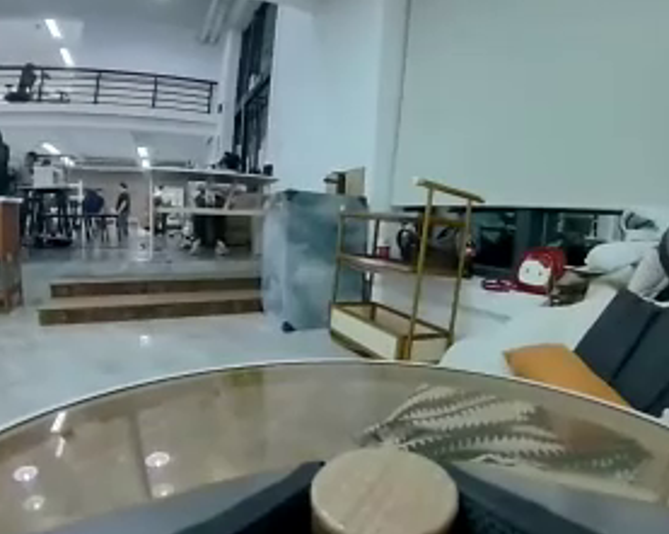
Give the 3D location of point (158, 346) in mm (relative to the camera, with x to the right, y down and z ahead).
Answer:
(-841, 369, 1645)

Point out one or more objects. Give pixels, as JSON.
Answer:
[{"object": "round wooden cap", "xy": [385, 525]}]

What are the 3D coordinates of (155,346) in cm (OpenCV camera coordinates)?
(-85.3, 36.9, 164.4)

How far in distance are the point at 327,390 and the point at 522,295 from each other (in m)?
1.165

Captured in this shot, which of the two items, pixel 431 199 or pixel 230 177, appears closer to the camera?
pixel 431 199

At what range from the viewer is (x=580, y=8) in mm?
1135

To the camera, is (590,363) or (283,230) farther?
(283,230)

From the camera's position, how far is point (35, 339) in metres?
1.596

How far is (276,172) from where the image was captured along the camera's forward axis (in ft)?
11.814

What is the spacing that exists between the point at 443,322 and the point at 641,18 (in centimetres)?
148.7

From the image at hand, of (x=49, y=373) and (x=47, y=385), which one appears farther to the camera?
(x=49, y=373)

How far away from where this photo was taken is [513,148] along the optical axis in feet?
4.890

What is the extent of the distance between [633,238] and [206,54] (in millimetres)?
6372

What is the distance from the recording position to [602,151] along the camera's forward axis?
1144 mm

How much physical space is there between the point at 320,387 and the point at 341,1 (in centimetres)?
302.8

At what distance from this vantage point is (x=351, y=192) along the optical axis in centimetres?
231.0

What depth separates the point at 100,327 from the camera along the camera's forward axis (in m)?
1.892

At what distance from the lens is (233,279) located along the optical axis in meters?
2.673
